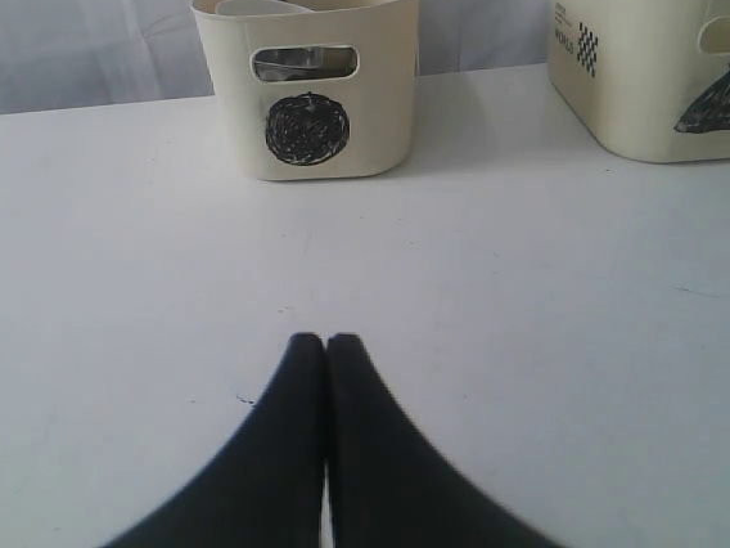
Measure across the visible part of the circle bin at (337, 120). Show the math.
Actual span ≈ 15.8 cm
Edge pixels: (209, 68), (416, 54)
Apparent span = √((416 − 209)² + (68 − 54)²) = 207 px
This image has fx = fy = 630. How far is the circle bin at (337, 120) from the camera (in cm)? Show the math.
Distance from the camera = focal length × actual span / apparent span = 630 × 15.8 / 207 = 48.1 cm
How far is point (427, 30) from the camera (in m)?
0.750
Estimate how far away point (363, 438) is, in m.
0.081
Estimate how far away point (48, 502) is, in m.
0.294
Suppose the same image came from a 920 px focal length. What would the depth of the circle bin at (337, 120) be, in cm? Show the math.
Distance from the camera = focal length × actual span / apparent span = 920 × 15.8 / 207 = 70.2 cm
